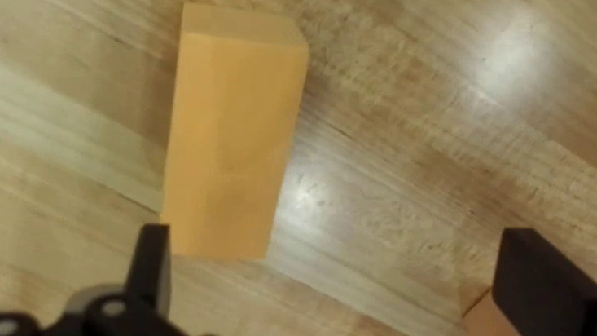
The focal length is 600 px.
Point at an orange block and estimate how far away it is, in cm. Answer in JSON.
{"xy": [243, 48], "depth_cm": 16.3}
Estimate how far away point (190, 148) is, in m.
0.177
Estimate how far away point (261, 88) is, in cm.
16.9
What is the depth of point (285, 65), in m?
0.166
